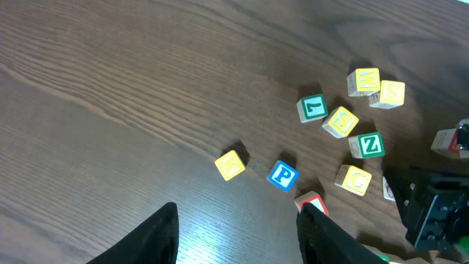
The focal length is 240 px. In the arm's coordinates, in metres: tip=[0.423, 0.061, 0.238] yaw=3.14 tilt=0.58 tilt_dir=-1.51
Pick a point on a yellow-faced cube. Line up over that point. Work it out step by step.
Yellow-faced cube: pixel (230, 165)
Spot straight below the gripper: (241, 178)
Error right in the picture ≈ -0.014 m
Error up in the picture ≈ 0.018 m
Picture right, in the arm's axes = (cos(yaw), sin(yaw)) = (cos(3.14), sin(3.14)) = (-1.000, 0.002)
Picture up, in the arm's axes = (-sin(yaw), cos(yaw)) = (-0.002, -1.000)
Move = error right * picture right + error up * picture up = -0.014 * (-1.000, 0.002) + 0.018 * (-0.002, -1.000) = (0.014, -0.018) m
New position = tip + move = (0.423, 0.061) + (0.014, -0.018) = (0.437, 0.043) m
Distance to move = sqrt(0.014^2 + (-0.018)^2) = 0.023 m
Lined up before the move (within 0.02 m)? 0.023 >= 0.02, so no
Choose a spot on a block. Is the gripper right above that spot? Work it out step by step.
Block: pixel (339, 124)
Spot straight below the gripper: (241, 178)
Error right in the picture ≈ 0.127 m
Error up in the picture ≈ 0.071 m
Picture right, in the arm's axes = (cos(yaw), sin(yaw)) = (cos(3.14), sin(3.14)) = (-1.000, 0.002)
Picture up, in the arm's axes = (-sin(yaw), cos(yaw)) = (-0.002, -1.000)
Move = error right * picture right + error up * picture up = 0.127 * (-1.000, 0.002) + 0.071 * (-0.002, -1.000) = (-0.127, -0.071) m
New position = tip + move = (0.423, 0.061) + (-0.127, -0.071) = (0.296, -0.010) m
Distance to move = sqrt((-0.127)^2 + (-0.071)^2) = 0.145 m
Lined up (within 0.02 m)? 0.145 >= 0.02, so no
